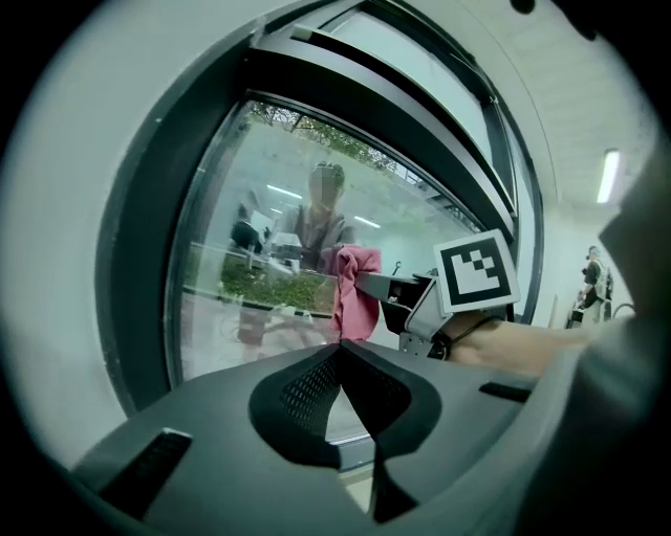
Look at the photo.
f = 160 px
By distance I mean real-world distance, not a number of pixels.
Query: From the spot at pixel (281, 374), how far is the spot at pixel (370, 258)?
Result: Approximately 18.7 cm
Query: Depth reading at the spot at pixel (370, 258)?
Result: Approximately 22.4 cm
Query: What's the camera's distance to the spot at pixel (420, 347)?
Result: Approximately 14.0 cm
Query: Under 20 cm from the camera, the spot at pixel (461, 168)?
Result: No
